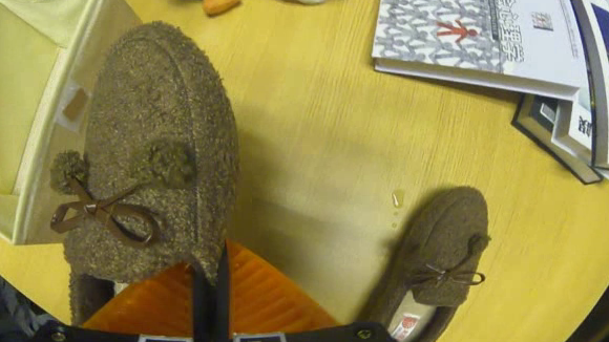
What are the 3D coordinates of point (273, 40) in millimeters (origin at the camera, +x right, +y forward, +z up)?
(-31, 374, 173)

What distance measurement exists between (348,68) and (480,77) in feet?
0.487

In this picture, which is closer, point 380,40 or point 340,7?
point 380,40

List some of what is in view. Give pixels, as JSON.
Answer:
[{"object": "shoe", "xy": [160, 137]}]

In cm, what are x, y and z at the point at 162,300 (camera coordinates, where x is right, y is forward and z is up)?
(-4.2, 9.7, -5.0)

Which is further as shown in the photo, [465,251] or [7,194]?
[7,194]

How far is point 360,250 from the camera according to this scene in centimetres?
34.2

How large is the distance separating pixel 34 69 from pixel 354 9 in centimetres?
43.3

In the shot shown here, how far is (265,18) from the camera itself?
14.90 inches

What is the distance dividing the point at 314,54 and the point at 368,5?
4.17 inches

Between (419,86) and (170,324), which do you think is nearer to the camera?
(170,324)

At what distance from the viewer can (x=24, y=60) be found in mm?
309

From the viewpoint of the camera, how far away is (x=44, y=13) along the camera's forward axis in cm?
23.8

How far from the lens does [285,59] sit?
1.218 feet

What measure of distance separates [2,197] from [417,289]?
1.461 ft

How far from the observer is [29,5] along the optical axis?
0.730 ft

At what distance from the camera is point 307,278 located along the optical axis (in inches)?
13.41

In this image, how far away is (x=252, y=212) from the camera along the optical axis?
35.1 centimetres
